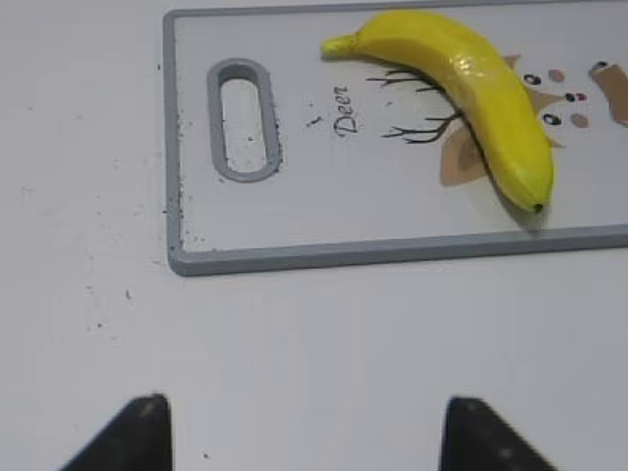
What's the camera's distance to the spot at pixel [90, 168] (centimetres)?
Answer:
About 45.7 cm.
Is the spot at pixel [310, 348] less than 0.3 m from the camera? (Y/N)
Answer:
N.
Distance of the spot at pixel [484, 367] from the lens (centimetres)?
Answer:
About 37.9 cm.
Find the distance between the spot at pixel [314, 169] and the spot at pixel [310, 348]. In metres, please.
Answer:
About 0.118 m.
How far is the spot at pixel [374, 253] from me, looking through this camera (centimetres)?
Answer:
About 41.6 cm.
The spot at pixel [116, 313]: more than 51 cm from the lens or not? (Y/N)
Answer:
N.
